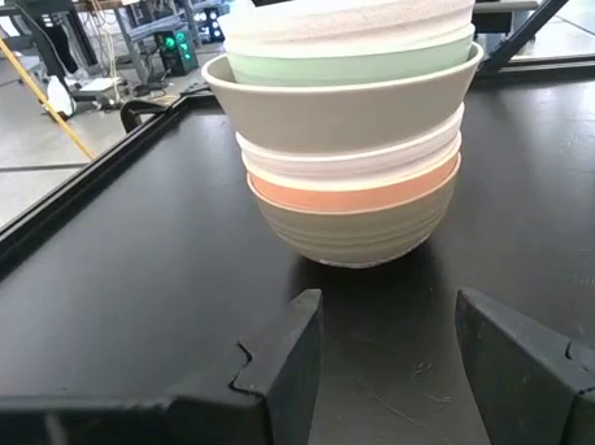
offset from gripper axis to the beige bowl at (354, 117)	left: 1.0cm, up: 4.0cm
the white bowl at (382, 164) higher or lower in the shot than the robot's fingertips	higher
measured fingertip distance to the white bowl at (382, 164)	13.6cm
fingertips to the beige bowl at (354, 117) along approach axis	12.1cm
